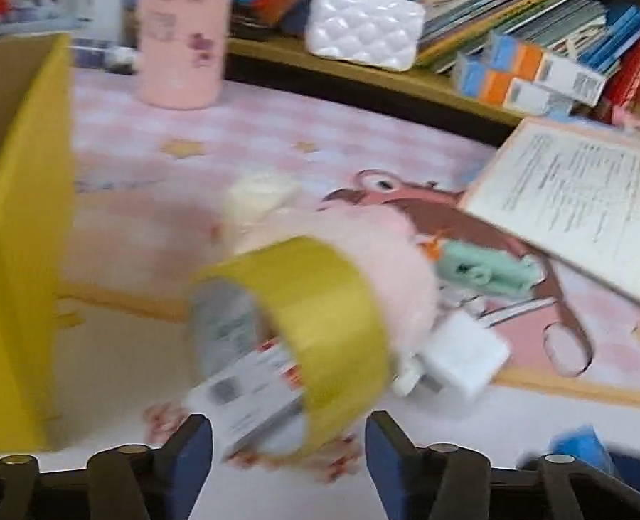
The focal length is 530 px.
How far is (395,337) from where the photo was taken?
23.0 centimetres

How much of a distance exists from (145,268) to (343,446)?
0.521 ft

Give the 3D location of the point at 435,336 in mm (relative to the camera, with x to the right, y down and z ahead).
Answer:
(61, 40, 275)

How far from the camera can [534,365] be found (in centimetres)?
31.4

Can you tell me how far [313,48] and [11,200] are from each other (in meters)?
0.470

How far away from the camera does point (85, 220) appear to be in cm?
33.3

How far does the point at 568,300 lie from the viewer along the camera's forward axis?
0.379m

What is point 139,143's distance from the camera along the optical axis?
0.428 meters

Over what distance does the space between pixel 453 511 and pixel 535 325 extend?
29.9 centimetres

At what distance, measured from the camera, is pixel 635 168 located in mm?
461

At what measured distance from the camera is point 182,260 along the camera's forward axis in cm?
32.1

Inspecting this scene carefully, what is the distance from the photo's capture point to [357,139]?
515 millimetres

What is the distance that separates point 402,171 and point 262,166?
5.18 inches

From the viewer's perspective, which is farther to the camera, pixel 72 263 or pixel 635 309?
pixel 635 309

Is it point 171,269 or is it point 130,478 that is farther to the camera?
point 171,269

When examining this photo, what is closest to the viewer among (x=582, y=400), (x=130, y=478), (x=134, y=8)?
(x=130, y=478)

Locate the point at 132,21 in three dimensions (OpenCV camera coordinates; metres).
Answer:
(-0.218, -0.288, 0.561)
